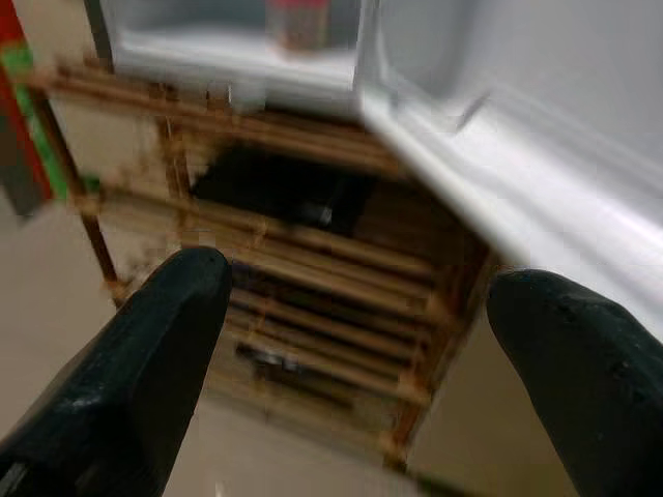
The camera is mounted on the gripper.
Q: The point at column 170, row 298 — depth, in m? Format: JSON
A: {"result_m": 0.072}
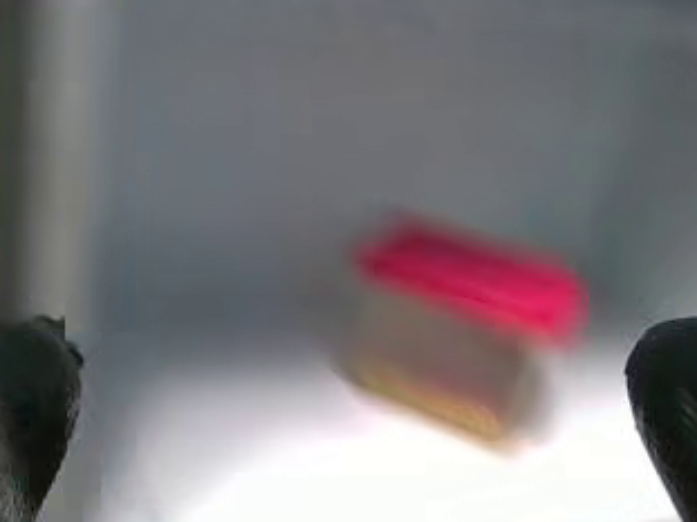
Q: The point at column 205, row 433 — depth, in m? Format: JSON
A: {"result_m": 0.367}
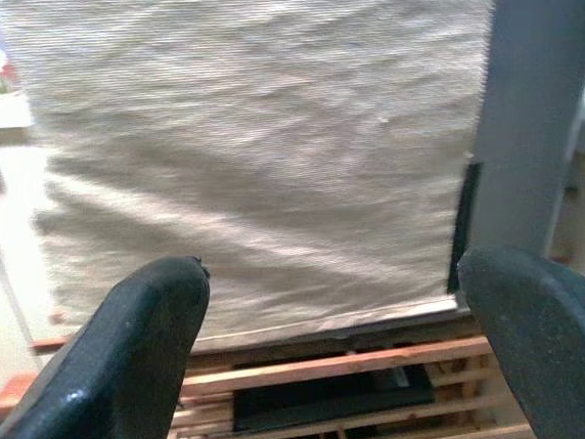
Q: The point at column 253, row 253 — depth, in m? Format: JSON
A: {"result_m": 0.323}
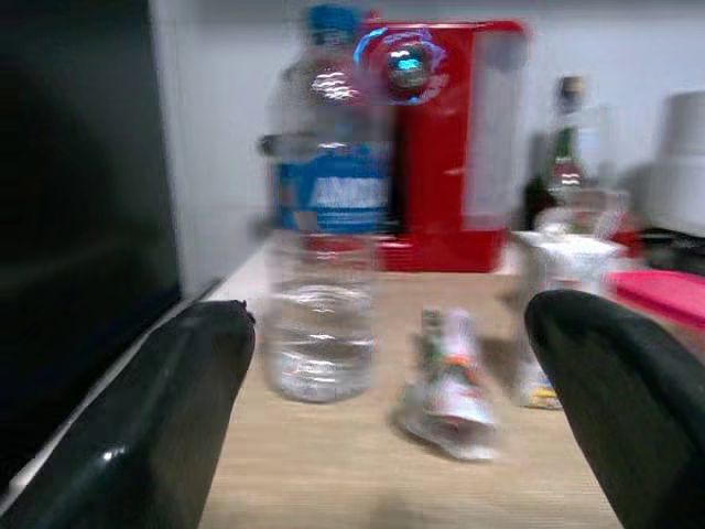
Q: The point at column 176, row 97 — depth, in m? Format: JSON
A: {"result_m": 0.685}
